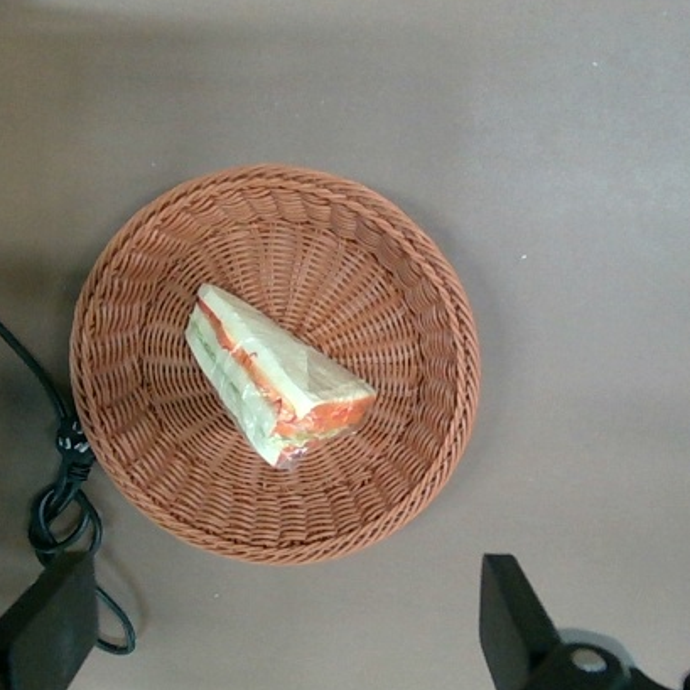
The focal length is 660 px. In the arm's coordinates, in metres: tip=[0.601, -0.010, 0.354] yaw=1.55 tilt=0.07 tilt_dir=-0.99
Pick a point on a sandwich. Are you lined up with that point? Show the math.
Sandwich: pixel (274, 373)
Spot straight below the gripper: (348, 333)
Gap right in the picture ≈ -0.044 m
Gap up in the picture ≈ -0.010 m
Picture right, in the arm's axes = (cos(yaw), sin(yaw)) = (cos(1.55), sin(1.55)) = (0.021, 1.000)
Picture up, in the arm's axes = (-sin(yaw), cos(yaw)) = (-1.000, 0.021)
Move = gap right · picture right + gap up · picture up = -0.044 · (0.021, 1.000) + (-0.010) · (-1.000, 0.021) = (0.009, -0.044) m
Target = tip + move = (0.601, -0.010) + (0.009, -0.044) = (0.610, -0.054) m
Length of the move = √(0.009² + (-0.044)²) = 0.045 m
Lined up (within 0.02 m)? 0.045 ≥ 0.02, so no
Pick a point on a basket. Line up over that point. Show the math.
Basket: pixel (135, 279)
Spot straight below the gripper: (348, 333)
Gap right in the picture ≈ -0.154 m
Gap up in the picture ≈ 0.043 m
Picture right, in the arm's axes = (cos(yaw), sin(yaw)) = (cos(1.55), sin(1.55)) = (0.021, 1.000)
Picture up, in the arm's axes = (-sin(yaw), cos(yaw)) = (-1.000, 0.021)
Move = gap right · picture right + gap up · picture up = -0.154 · (0.021, 1.000) + 0.043 · (-1.000, 0.021) = (-0.046, -0.153) m
Target = tip + move = (0.601, -0.010) + (-0.046, -0.153) = (0.555, -0.163) m
Length of the move = √((-0.046)² + (-0.153)²) = 0.160 m
Lined up already (within 0.02 m)? 0.160 ≥ 0.02, so no
